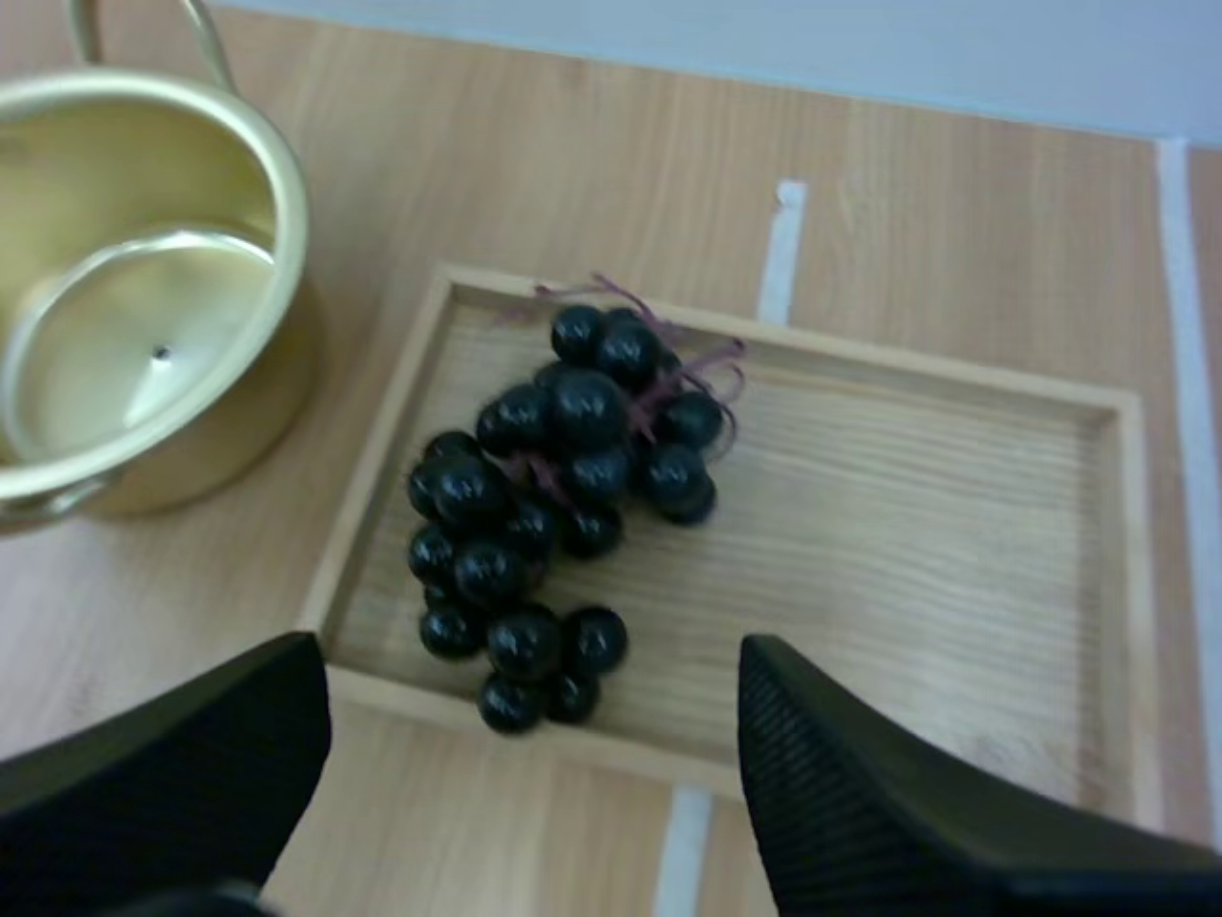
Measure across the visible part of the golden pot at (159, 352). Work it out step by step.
Actual size ≈ 14.9 cm
Opposite edges: (158, 75), (158, 507)
Apparent size = 507 − 75 = 432 px
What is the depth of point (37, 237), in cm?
28.8
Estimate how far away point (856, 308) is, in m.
0.299
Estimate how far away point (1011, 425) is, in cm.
26.9
